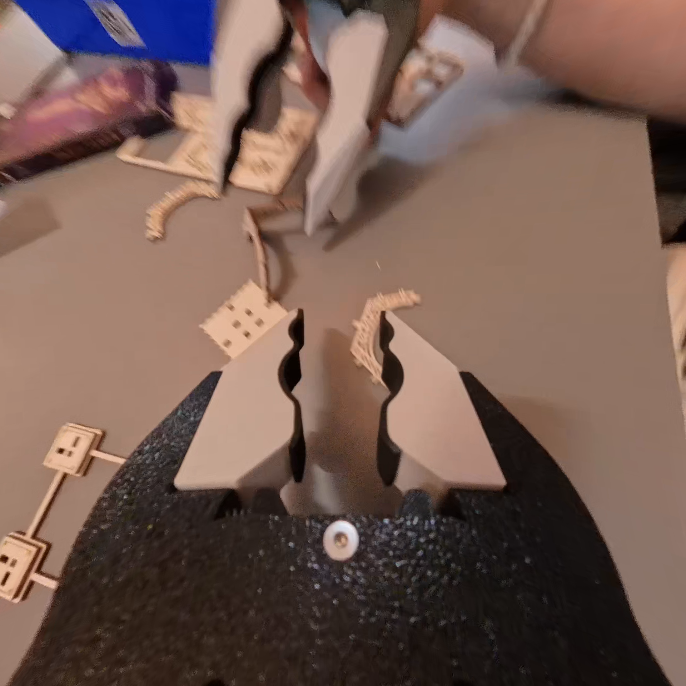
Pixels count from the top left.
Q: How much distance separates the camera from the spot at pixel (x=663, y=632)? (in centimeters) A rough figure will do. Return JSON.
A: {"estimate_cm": 12}
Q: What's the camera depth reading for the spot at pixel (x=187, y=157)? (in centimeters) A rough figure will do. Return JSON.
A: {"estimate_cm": 25}
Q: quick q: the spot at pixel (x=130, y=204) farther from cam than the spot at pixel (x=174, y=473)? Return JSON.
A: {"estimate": true}
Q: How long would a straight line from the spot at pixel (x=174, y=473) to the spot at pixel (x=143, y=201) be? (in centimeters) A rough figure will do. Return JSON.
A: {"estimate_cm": 26}
